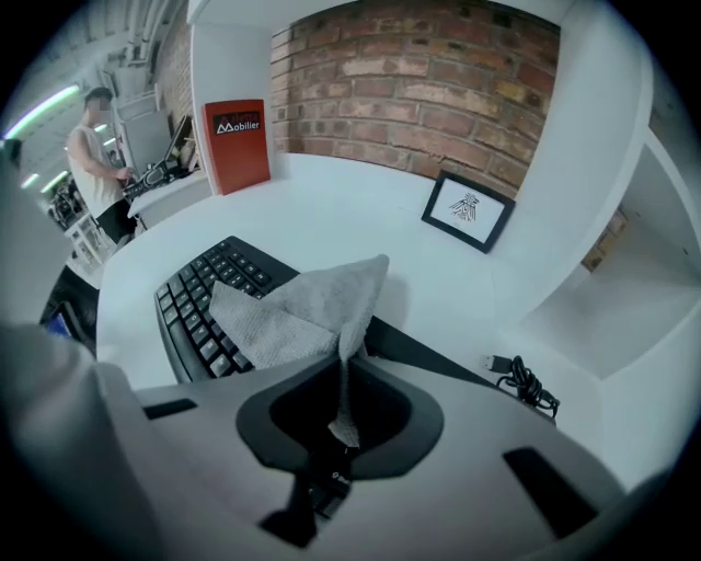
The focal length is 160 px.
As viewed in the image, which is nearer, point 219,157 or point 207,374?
point 207,374

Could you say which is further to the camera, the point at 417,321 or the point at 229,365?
the point at 417,321

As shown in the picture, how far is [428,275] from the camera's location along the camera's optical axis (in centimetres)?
21.0

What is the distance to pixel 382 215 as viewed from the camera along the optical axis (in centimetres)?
32.7

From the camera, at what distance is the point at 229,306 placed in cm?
12.6

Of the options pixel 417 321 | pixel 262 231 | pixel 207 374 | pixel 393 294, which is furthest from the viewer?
pixel 262 231

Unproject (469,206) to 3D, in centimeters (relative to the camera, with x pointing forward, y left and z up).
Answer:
(26.2, -23.0, 13.1)

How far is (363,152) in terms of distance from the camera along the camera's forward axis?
40.3cm

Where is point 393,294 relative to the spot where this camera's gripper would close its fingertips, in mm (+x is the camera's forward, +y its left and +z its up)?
(76, -58, 31)

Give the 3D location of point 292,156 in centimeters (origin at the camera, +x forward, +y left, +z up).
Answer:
(43.7, 17.4, 37.0)

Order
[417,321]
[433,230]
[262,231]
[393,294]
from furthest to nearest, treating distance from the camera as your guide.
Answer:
[433,230] → [262,231] → [393,294] → [417,321]

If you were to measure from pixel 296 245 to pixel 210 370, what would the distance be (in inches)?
7.16

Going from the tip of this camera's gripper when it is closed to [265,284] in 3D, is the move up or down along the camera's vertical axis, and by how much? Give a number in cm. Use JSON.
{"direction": "up", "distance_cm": 4.4}

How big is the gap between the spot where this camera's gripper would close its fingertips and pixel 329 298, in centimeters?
4.4

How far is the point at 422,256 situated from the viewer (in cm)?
23.7

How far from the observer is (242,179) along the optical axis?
0.40 meters

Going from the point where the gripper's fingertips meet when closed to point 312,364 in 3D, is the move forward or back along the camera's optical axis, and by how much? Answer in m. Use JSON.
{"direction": "back", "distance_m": 0.019}

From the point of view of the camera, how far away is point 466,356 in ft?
0.43

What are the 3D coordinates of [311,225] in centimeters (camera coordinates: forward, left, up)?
(27.6, 6.5, 8.6)

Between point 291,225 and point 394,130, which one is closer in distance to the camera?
point 291,225

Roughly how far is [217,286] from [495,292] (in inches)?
13.73

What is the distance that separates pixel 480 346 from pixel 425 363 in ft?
0.28

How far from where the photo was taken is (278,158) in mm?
461

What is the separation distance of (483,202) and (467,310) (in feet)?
0.72

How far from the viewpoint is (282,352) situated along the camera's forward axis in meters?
0.12

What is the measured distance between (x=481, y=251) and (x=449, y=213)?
3.91 inches

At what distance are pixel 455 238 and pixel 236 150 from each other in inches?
23.34
